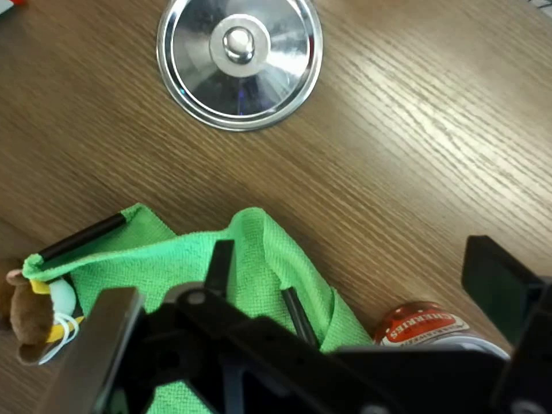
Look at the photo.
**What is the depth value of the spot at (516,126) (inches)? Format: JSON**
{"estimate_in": 10.6}

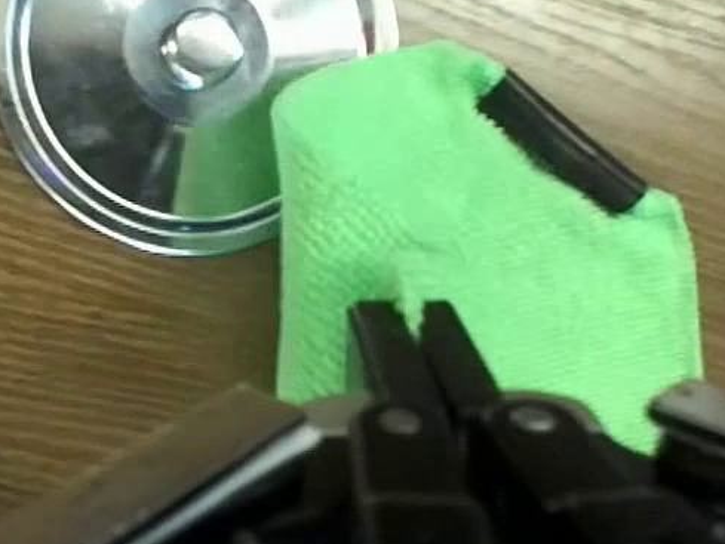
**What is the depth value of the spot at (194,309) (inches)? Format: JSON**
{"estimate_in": 11.1}

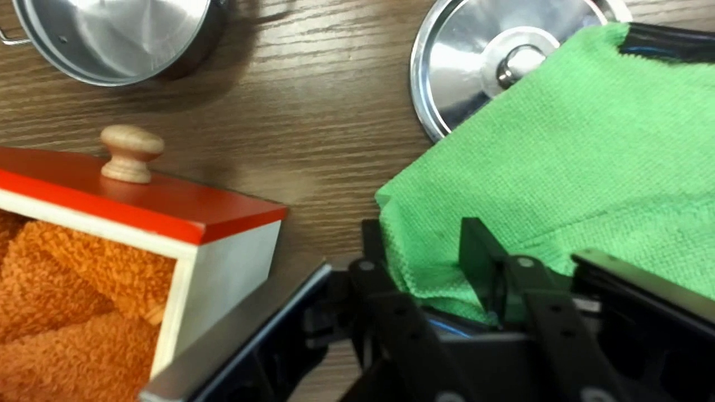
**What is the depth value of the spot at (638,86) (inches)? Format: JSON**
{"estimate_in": 7.0}

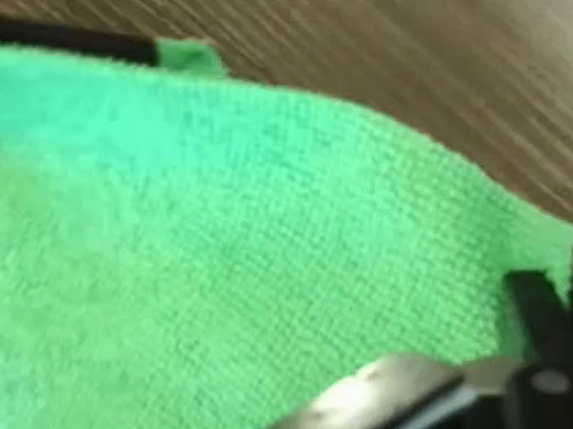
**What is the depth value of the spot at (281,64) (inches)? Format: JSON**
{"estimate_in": 9.9}

